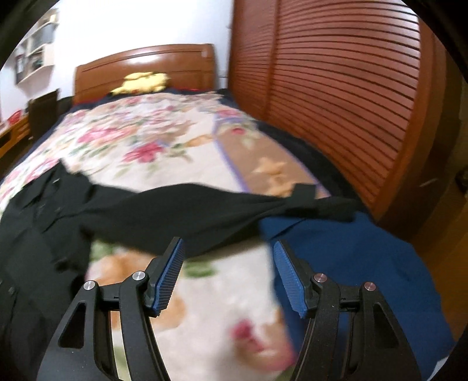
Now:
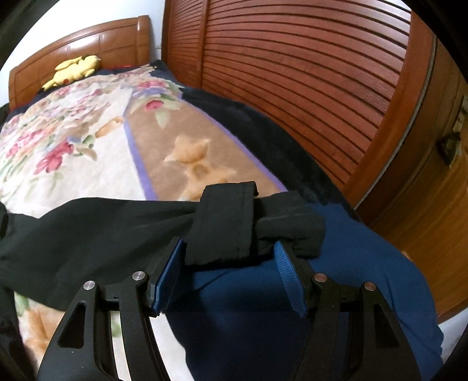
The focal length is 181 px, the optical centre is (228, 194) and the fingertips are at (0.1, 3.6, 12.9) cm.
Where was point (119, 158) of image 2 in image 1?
[215, 165]
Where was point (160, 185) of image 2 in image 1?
[253, 185]
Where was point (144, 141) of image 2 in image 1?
[236, 157]
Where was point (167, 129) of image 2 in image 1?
[253, 151]
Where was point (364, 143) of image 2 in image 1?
[386, 174]
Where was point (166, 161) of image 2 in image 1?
[255, 172]
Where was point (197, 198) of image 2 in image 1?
[278, 195]
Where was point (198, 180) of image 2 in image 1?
[279, 185]
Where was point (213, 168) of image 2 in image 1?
[288, 180]
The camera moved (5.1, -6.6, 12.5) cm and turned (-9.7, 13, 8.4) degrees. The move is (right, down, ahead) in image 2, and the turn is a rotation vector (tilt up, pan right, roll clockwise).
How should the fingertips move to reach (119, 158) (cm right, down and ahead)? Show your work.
In image 1: (215, 165)
Lens distortion: too large to triangulate
Estimated depth ≈ 26.6 cm
Right of the camera ≈ -18.9 cm
Down from the camera ≈ -6.1 cm
Offset = (right, down, depth) − fingertips = (-18.9, -6.1, 26.6) − (0.1, 3.6, 12.9) = (-19.0, -9.7, 13.7) cm
Between the fingers? no
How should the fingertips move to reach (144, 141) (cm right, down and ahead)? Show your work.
In image 1: (236, 157)
Lens distortion: too large to triangulate
Estimated depth ≈ 27.7 cm
Right of the camera ≈ -14.4 cm
Down from the camera ≈ -9.0 cm
Offset = (right, down, depth) − fingertips = (-14.4, -9.0, 27.7) − (0.1, 3.6, 12.9) = (-14.5, -12.6, 14.8) cm
Between the fingers? no
